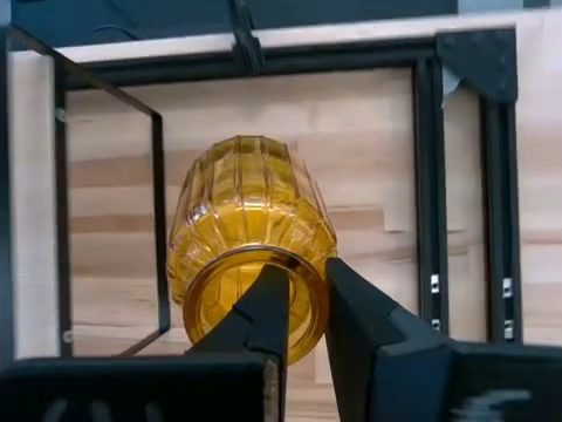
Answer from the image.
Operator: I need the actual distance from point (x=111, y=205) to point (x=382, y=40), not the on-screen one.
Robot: 11.4 in
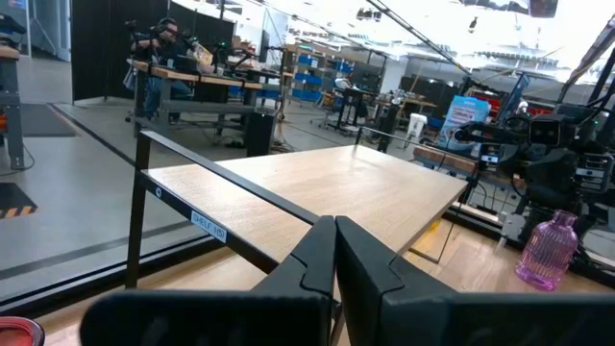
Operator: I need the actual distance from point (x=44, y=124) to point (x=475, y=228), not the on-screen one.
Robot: 164.6 in
